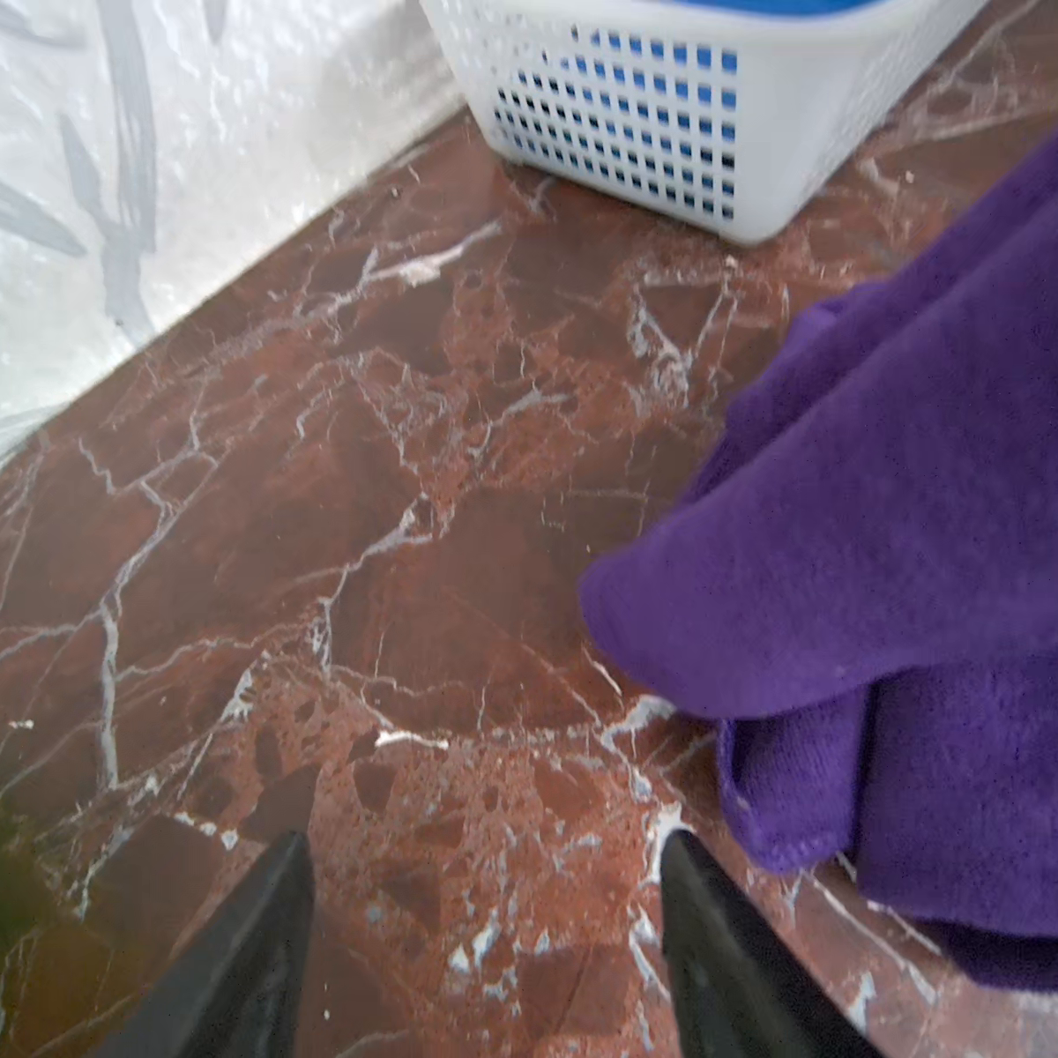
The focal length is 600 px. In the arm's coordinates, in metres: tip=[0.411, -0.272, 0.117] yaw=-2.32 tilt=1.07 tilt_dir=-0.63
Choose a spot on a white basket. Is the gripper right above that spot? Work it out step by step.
White basket: at (704, 112)
Spot straight below the gripper: (553, 908)
Error right in the image ≈ 0.089 m
Error up in the image ≈ 0.256 m
Image right, in the arm's axes = (cos(yaw), sin(yaw)) = (cos(-2.32), sin(-2.32)) = (-0.681, -0.732)
Image up, in the arm's axes = (-sin(yaw), cos(yaw)) = (0.732, -0.681)
Move = error right × image right + error up × image up = 0.089 × (-0.681, -0.732) + 0.256 × (0.732, -0.681) = (0.127, -0.239) m
Target = tip + move = (0.411, -0.272) + (0.127, -0.239) = (0.538, -0.511) m
Length of the move = √(0.127² + (-0.239)²) = 0.271 m
Lined up (within 0.02 m)? 0.271 ≥ 0.02, so no
